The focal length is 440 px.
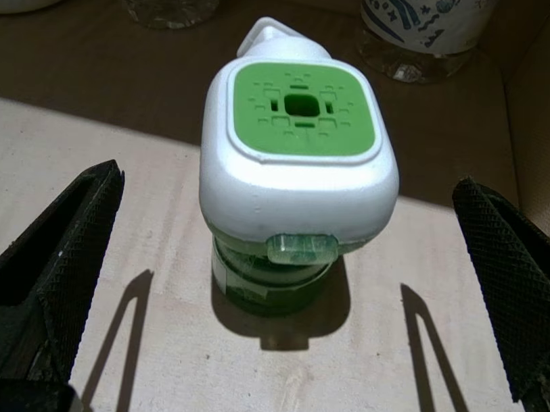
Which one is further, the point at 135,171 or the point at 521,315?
the point at 135,171

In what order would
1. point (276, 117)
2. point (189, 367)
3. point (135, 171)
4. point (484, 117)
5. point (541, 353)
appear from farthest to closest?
point (484, 117) > point (135, 171) > point (189, 367) > point (276, 117) > point (541, 353)

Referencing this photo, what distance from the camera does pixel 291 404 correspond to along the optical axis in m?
0.14

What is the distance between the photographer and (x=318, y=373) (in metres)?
0.15

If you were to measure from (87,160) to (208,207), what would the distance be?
4.71 inches

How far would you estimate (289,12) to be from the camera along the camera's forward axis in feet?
0.95

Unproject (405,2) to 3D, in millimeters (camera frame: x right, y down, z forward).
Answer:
(64, -101, 218)

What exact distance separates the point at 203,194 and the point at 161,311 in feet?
0.23

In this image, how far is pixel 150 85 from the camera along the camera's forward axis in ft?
0.76

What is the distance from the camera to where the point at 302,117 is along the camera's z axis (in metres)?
0.11

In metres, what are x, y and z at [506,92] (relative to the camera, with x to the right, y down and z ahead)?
(0.135, -0.066, 0.261)

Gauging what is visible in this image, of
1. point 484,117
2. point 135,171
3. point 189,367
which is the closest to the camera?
point 189,367

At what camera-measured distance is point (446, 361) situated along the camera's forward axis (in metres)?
0.15

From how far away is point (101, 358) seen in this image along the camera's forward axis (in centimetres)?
14.4

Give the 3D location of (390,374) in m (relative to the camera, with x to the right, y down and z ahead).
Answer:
(0.038, 0.056, 0.149)

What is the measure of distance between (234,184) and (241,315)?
0.251ft

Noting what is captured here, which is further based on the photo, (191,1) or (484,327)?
(191,1)

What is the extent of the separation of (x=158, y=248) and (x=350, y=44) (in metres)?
0.18

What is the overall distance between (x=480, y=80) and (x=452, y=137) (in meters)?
0.06

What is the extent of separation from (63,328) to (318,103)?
0.243ft

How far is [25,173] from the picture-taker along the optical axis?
7.46 inches

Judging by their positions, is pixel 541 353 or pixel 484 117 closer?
pixel 541 353

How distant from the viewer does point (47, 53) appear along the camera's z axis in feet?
0.79
